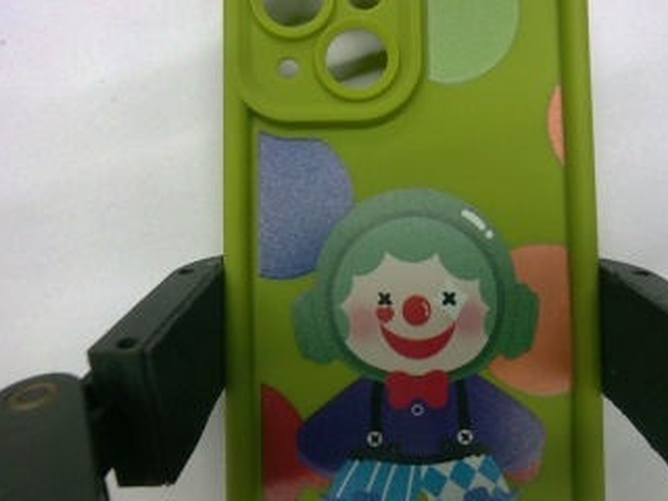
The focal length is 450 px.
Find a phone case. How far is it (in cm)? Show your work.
Position in the image: (410, 230)
Edge pixels: (226, 250), (593, 250)
Span in pixels = 593 − 226 = 367 px
Real span ≈ 6.6 cm
Depth = focal length × real span / span in pixels = 450 × 6.6 / 367 = 8.1 cm
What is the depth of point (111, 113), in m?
0.104
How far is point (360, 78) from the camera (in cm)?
8.5
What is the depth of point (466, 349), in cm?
8.0
